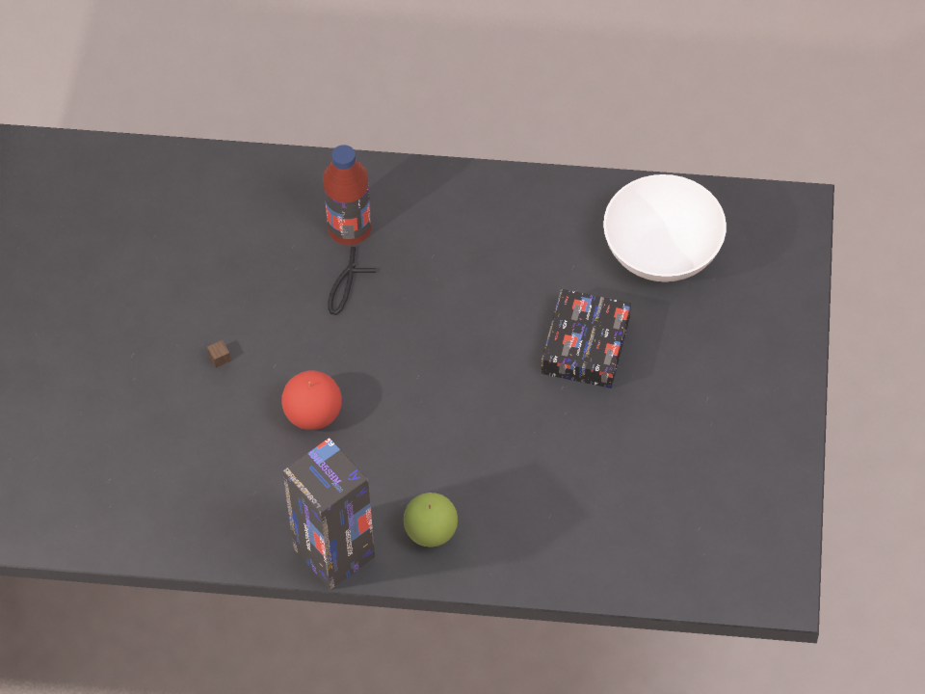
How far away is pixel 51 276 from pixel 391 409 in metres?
0.500

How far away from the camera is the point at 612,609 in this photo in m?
3.402

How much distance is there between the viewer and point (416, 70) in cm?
481.0

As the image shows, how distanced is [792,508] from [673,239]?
0.425m

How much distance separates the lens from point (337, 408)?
138.12 inches

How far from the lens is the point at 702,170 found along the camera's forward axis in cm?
469.2

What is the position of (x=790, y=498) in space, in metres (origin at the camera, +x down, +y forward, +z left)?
(0.191, 3.479, -0.413)

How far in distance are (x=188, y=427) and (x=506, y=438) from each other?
0.408 m

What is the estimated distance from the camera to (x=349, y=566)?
341.0 centimetres

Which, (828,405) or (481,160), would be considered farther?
(828,405)

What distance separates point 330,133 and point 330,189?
1.165 metres

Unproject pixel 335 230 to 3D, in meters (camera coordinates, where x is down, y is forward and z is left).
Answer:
(-0.154, 3.668, 0.168)

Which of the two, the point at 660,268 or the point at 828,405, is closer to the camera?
the point at 660,268

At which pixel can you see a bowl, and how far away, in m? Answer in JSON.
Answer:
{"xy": [664, 227], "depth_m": 3.690}

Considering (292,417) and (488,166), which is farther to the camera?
(488,166)

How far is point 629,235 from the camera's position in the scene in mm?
3678

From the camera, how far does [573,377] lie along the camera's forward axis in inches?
140.38

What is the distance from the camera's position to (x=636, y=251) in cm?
367.1
